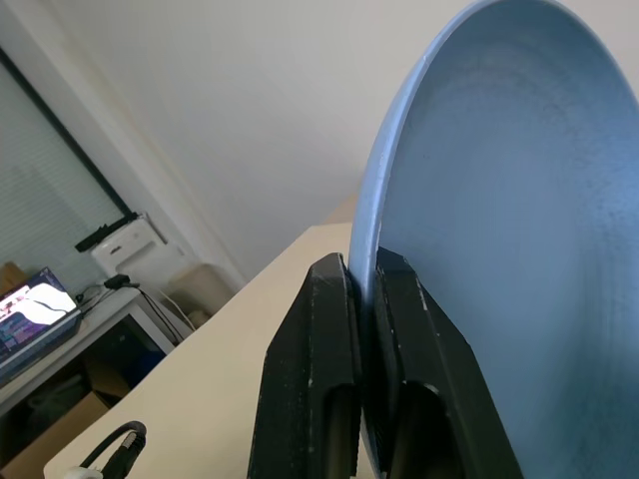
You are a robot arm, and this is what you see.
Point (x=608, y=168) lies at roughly 174 millimetres from the camera.
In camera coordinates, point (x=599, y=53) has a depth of 148 millimetres.
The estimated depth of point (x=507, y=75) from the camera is 136 millimetres.
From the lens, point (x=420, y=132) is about 117 millimetres away.
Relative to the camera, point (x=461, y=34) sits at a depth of 112 millimetres.
